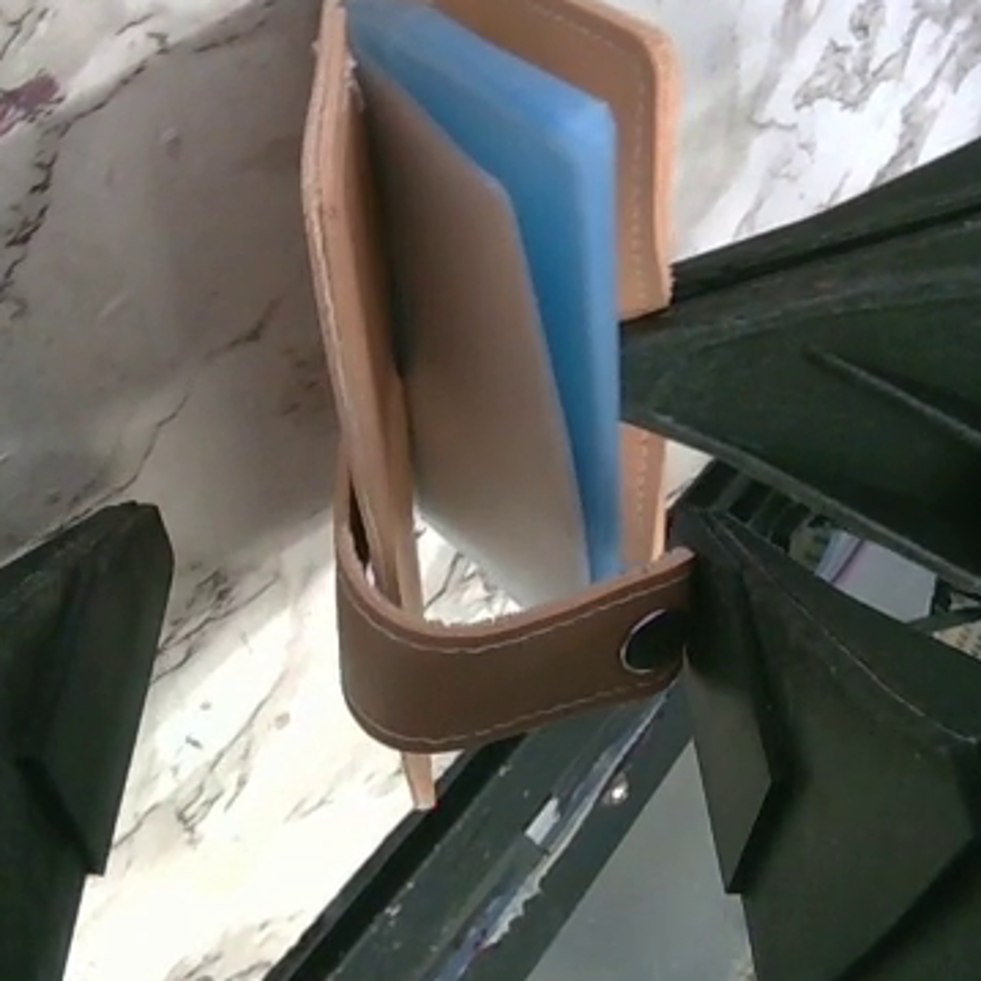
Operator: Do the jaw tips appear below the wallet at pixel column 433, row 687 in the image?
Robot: No.
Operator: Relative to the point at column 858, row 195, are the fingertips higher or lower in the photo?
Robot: In the photo, the fingertips appear lower than the point at column 858, row 195.
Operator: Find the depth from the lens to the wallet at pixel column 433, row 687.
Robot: Estimated at 0.13 m.
